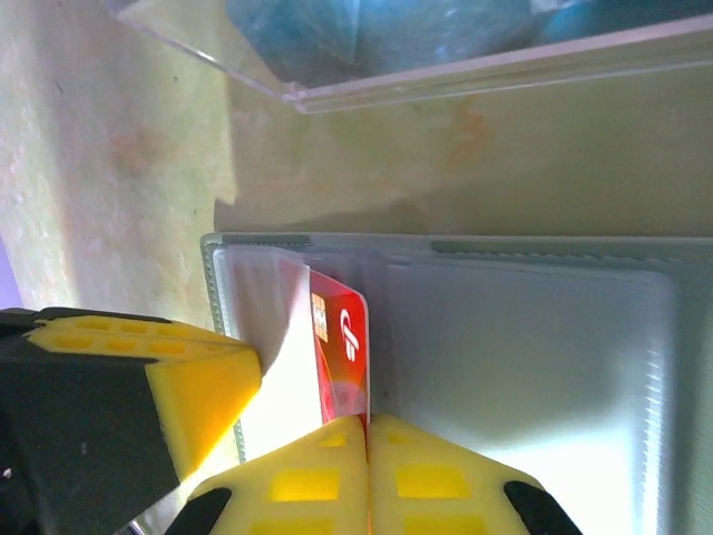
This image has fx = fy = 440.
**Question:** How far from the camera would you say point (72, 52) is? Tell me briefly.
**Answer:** Looking through the camera, point (72, 52) is about 206 millimeters away.

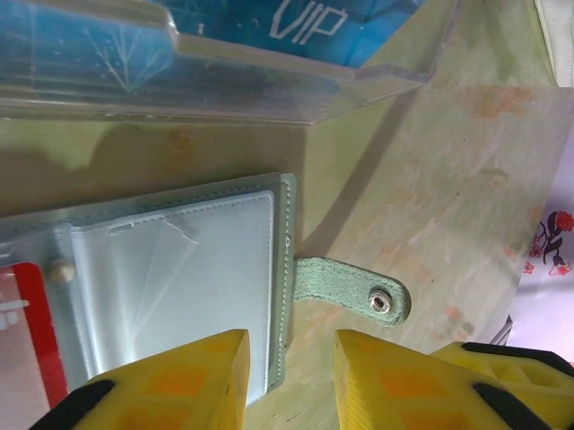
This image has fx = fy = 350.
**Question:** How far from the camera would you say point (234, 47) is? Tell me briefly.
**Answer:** Looking through the camera, point (234, 47) is about 64 millimeters away.

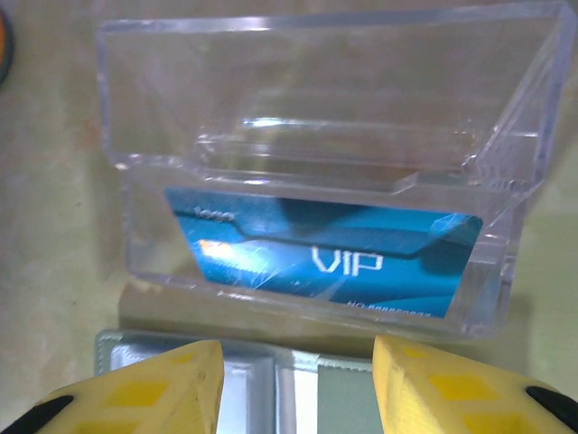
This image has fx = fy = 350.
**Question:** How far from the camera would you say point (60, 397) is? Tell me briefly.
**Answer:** Looking through the camera, point (60, 397) is about 64 millimeters away.

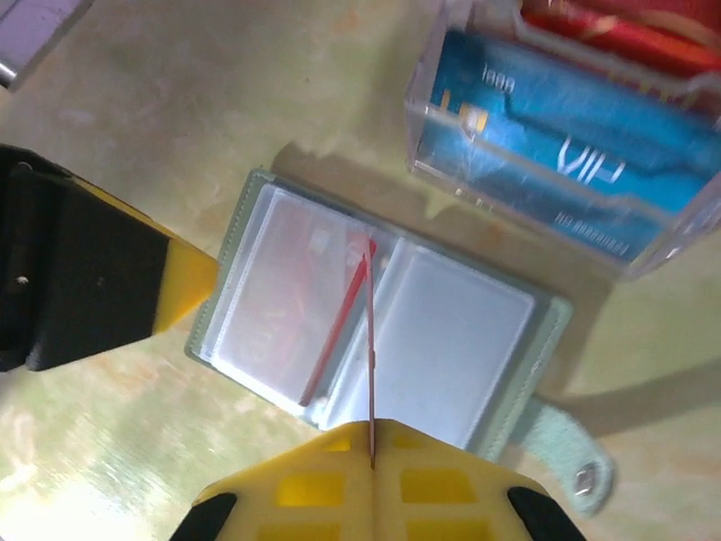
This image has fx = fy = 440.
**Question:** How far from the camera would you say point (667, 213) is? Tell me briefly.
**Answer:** Looking through the camera, point (667, 213) is about 139 millimeters away.

